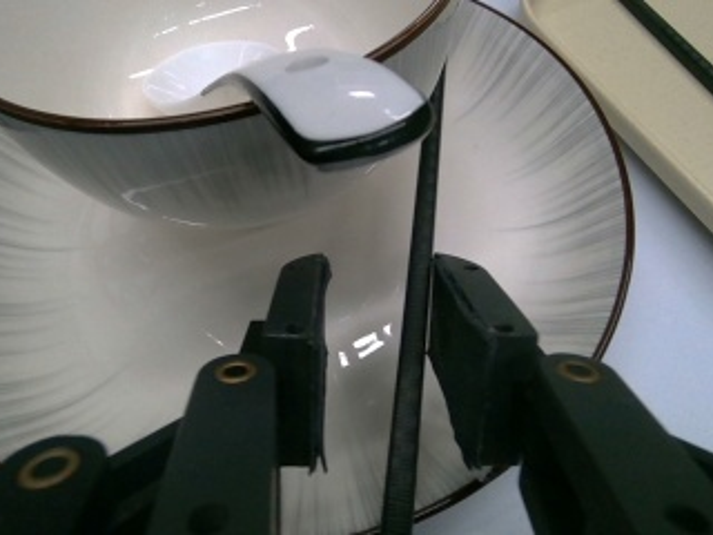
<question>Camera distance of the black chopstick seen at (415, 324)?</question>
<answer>88 millimeters</answer>
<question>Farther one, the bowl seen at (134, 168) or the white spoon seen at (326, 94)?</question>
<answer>the bowl</answer>
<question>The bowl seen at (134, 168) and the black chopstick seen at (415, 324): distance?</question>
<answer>58 millimeters</answer>
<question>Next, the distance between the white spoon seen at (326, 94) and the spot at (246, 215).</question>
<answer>50 millimeters</answer>
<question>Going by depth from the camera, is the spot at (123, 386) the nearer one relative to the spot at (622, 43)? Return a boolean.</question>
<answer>true</answer>
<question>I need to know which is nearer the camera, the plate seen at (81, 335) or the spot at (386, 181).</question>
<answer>the plate seen at (81, 335)</answer>
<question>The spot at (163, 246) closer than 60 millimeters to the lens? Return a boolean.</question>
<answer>false</answer>
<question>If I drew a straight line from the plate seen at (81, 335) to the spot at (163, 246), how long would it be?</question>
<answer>34 millimeters</answer>
